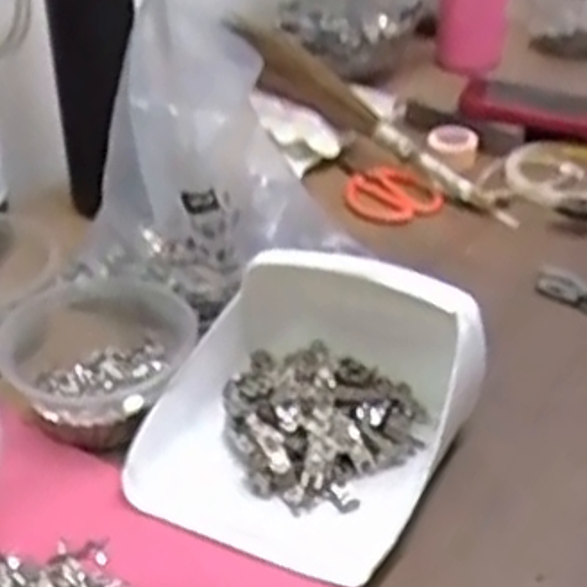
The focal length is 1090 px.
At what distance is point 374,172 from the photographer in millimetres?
875

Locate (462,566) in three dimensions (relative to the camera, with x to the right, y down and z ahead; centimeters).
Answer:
(8.6, 13.9, 55.8)

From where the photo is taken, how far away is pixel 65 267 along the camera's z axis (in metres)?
0.728

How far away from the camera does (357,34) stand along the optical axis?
3.239 feet

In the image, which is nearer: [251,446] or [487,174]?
[251,446]

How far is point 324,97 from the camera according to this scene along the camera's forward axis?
2.969 feet

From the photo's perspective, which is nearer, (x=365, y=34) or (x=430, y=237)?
(x=430, y=237)

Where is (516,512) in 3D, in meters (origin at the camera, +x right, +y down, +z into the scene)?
(0.118, 0.117, 0.586)

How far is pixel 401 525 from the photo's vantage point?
21.97 inches

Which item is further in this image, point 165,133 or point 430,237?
point 430,237

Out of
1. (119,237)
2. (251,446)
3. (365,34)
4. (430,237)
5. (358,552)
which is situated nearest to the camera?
(358,552)

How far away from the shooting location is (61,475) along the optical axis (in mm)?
583

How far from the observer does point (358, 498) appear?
0.568m

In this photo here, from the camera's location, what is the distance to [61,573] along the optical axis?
0.521m

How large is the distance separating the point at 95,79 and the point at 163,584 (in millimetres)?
390

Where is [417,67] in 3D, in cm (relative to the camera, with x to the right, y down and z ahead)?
(11.9, -21.7, 107.6)

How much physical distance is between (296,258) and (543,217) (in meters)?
0.287

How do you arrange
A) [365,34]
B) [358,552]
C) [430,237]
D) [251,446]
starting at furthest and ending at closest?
[365,34] → [430,237] → [251,446] → [358,552]

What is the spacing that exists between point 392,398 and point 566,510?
0.110m

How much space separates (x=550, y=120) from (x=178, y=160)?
0.421 meters

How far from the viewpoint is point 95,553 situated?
1.762ft

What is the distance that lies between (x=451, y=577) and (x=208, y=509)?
5.04 inches
